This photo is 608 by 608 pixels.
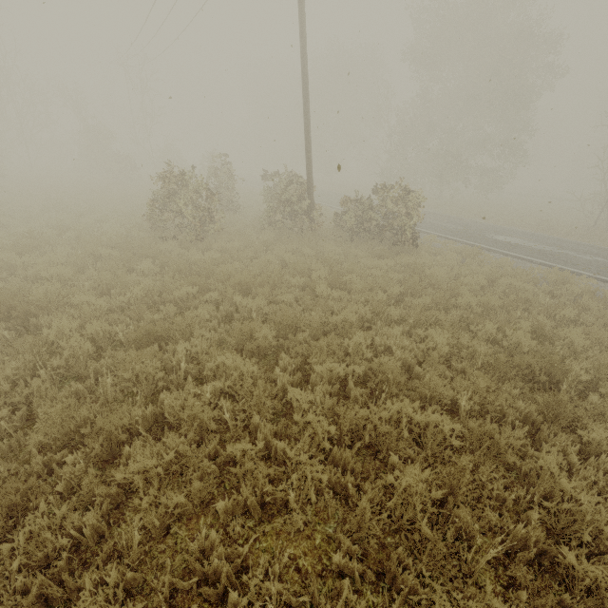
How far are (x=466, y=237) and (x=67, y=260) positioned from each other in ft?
55.7

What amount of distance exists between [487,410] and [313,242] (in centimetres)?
849

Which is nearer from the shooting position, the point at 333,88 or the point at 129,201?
the point at 129,201

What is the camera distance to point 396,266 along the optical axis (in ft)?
34.1

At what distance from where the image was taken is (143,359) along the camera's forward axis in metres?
4.62

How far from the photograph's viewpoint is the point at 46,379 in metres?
4.86

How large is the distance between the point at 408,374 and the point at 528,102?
2755cm

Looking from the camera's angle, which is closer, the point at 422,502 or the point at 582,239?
the point at 422,502

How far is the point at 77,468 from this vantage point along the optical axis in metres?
3.51

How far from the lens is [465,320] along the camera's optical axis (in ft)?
24.8

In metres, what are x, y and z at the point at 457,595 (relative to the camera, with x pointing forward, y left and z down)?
(2.84, -1.43, 2.72)

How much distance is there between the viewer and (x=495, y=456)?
4289 mm

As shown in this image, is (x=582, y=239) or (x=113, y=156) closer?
(x=582, y=239)

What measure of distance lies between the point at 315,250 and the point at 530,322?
7.13 metres

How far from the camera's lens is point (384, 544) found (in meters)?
3.20

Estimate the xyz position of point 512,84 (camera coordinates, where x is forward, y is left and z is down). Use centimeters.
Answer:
(2234, -1533, -1616)

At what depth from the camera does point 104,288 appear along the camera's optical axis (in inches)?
298

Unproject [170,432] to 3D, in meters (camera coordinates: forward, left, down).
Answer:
(3.86, 1.69, 1.63)

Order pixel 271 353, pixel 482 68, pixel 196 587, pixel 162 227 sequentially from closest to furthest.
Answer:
pixel 196 587, pixel 271 353, pixel 162 227, pixel 482 68

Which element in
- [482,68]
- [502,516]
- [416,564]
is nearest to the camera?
[416,564]

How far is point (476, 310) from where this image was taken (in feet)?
25.1
